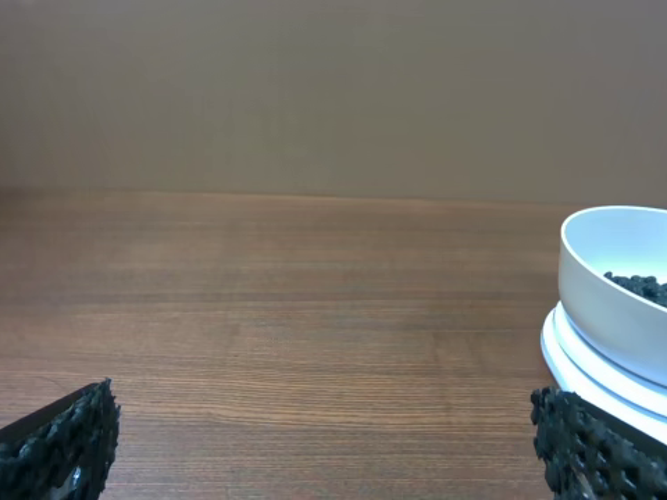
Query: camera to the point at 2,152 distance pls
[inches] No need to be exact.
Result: I'd estimate 24 inches.
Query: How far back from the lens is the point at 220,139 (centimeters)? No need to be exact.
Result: It's roughly 59 centimeters from the lens.
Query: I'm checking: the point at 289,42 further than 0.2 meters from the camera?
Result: Yes.
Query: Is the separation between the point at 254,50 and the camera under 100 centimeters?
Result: Yes.
